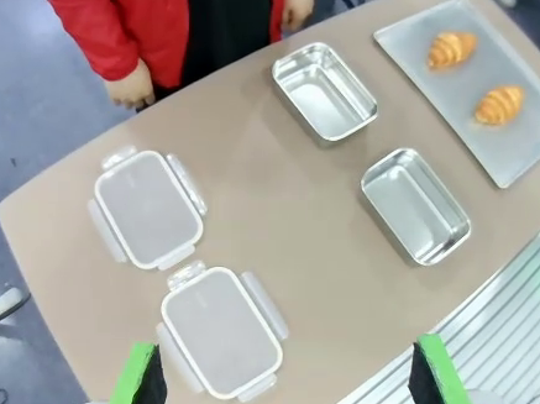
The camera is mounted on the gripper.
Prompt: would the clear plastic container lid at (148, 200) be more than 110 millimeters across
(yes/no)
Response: yes

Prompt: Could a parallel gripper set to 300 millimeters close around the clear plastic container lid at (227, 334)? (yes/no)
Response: yes

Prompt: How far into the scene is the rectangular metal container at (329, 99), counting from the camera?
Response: about 802 millimeters

